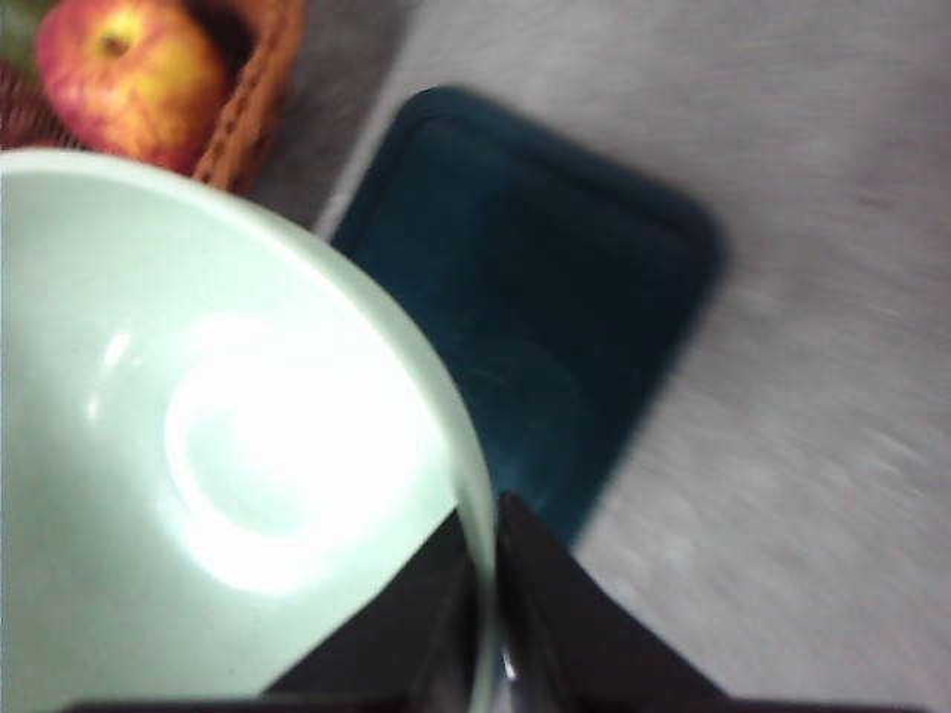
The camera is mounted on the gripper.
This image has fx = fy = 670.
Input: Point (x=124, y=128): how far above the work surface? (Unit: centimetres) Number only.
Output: 6.4
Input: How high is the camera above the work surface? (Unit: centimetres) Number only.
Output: 29.5
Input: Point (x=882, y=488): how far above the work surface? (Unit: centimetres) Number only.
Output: 0.0
